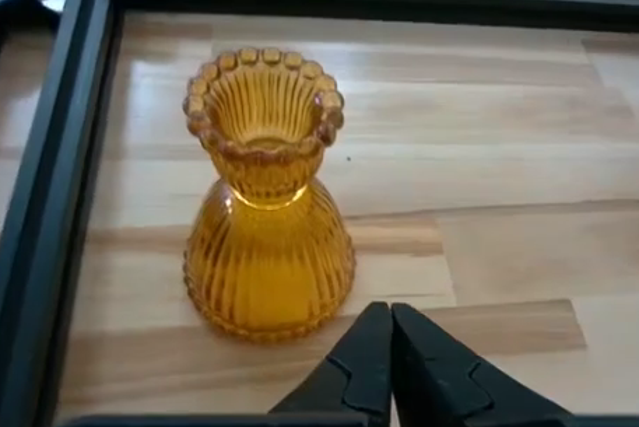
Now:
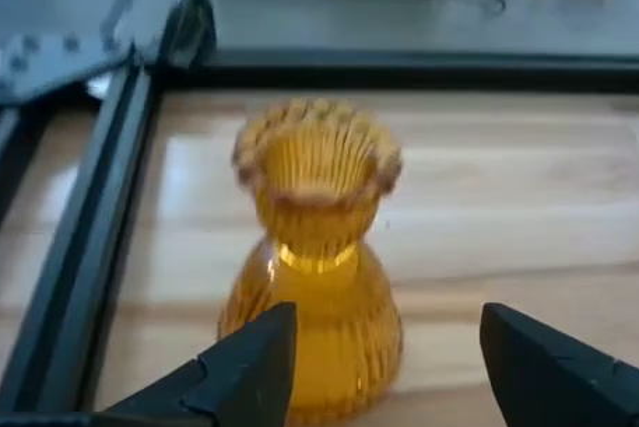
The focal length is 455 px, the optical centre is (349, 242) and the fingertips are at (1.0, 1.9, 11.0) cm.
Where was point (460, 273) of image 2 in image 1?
[413, 209]
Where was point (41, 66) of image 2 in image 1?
out of view
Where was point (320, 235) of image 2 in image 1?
[267, 181]
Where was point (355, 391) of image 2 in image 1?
[308, 314]
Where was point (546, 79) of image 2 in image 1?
[518, 10]
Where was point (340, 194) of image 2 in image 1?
[285, 144]
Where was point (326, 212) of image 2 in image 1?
[268, 163]
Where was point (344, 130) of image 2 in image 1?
[293, 79]
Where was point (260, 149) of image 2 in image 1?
[210, 99]
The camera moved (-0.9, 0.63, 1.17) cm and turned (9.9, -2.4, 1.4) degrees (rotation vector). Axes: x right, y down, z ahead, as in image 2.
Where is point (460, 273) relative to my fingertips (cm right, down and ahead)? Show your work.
In image 1: (413, 209)
Lens distortion: small
Corrected for the turn = (413, 209) rotated by (-9.9, 2.4, -1.4) degrees = (433, 286)
Shift in x = 433 - 460 = -27 px
Pixels from centre = 433 - 349 = 84 px
Depth = (focal length * move right - pixels from centre * move ahead) / shift = (455 * (-0.9) - 84 * 1.17) / (-27) = (-409.5 - 98.28) / (-27) = -507.78 / (-27) = 18.8 cm
Right of the camera = (x - centre x) * depth / focal length = (460 - 349) * 18.8 / 455 = 4.6 cm
Down from the camera = (y - centre y) * depth / focal length = (273 - 242) * 18.8 / 455 = 1.3 cm
Offset = (right, down, depth) - fingertips = (4.6, 1.3, 18.8) - (1.0, 1.9, 11.0) = (3.6, -0.6, 7.8) cm
Between the fingers? no
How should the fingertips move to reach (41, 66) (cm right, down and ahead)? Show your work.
In image 1: out of view, so can't triangulate
Depth by eye ~ 22.2 cm
Right of the camera ~ -15.3 cm
Down from the camera ~ -8.7 cm
Offset = (right, down, depth) - fingertips = (-15.3, -8.7, 22.2) - (1.0, 1.9, 11.0) = (-16.3, -10.6, 11.2) cm
Between the fingers? no
